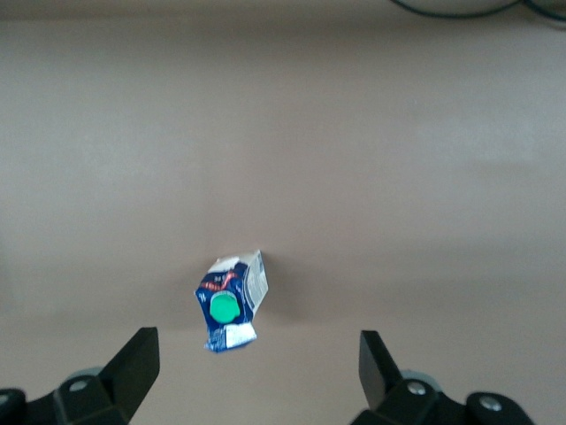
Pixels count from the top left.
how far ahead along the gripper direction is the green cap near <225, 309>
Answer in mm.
~233 mm
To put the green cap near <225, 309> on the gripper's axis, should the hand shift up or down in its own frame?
down
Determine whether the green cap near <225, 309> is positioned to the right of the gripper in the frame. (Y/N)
N
